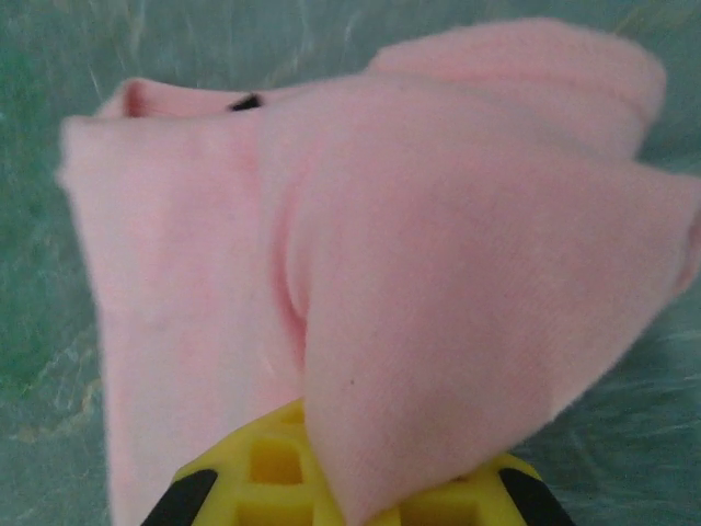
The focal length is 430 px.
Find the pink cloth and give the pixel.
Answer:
[383, 253]

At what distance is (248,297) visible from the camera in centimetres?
14.6

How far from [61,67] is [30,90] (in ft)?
0.113

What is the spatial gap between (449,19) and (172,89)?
0.120m

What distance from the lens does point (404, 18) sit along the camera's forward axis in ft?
0.467

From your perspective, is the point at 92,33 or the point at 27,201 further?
the point at 27,201

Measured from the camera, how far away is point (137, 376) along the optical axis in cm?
18.4

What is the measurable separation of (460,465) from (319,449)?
2.2 centimetres

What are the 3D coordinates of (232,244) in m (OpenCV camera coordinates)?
(-0.043, -0.005, 0.150)

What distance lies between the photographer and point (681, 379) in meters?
0.112

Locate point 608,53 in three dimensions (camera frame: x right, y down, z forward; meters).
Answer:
(0.063, -0.051, 0.106)

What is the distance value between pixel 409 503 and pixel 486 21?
0.133 metres

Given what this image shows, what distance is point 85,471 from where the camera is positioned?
242 millimetres

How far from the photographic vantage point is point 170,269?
0.166m

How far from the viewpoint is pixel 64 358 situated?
0.247m

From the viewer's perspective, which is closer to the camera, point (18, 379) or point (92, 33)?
point (92, 33)

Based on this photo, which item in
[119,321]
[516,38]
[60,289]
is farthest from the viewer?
[60,289]

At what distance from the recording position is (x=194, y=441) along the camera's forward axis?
0.165 m
